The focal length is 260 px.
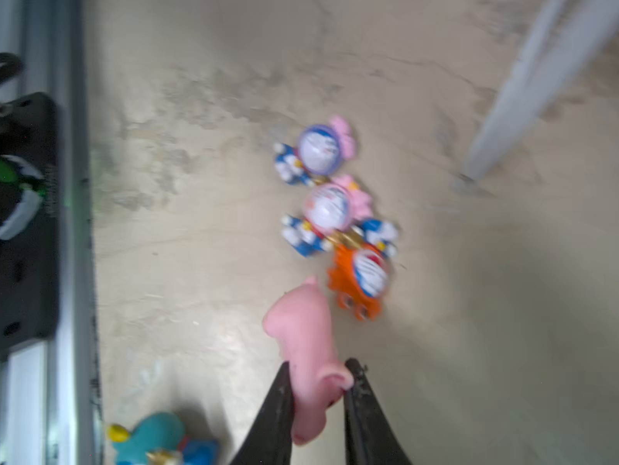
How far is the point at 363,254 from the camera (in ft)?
0.441

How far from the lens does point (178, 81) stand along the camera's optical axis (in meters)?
0.230

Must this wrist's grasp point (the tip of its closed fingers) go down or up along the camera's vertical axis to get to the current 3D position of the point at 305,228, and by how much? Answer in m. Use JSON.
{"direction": "up", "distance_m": 0.051}

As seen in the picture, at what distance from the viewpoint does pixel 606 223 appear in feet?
0.479

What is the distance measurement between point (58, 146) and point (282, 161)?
199 mm

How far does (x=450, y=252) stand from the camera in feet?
0.503

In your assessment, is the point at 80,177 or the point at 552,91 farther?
the point at 80,177

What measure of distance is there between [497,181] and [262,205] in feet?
0.508

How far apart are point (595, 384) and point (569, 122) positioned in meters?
0.151

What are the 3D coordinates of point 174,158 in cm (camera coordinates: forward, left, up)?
(20.3, 10.3, 5.3)

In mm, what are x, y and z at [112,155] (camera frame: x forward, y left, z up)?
(212, 155, 57)

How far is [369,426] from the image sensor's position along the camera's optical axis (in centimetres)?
6.5

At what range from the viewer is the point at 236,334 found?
0.510ft

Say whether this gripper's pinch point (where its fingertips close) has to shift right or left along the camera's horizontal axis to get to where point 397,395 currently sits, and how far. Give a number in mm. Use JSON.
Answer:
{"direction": "right", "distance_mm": 43}

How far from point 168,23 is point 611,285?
0.391m

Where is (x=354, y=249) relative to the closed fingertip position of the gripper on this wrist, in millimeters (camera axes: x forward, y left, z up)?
(41, -21, 41)

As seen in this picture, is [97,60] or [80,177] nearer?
[80,177]

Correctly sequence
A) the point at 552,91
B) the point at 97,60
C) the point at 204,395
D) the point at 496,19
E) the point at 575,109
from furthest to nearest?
the point at 97,60 → the point at 496,19 → the point at 575,109 → the point at 204,395 → the point at 552,91

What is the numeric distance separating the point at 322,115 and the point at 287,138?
32mm

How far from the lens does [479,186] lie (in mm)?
164

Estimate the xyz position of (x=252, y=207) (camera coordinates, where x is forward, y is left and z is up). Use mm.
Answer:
(181, 38, 16)

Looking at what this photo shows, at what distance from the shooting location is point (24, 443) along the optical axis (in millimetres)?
156

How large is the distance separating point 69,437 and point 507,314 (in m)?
0.252

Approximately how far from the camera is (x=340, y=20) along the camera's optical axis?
0.229 metres

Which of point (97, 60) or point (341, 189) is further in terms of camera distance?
point (97, 60)

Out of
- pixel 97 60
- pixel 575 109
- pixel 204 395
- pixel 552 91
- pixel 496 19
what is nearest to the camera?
pixel 552 91

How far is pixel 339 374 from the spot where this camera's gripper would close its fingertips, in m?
0.016
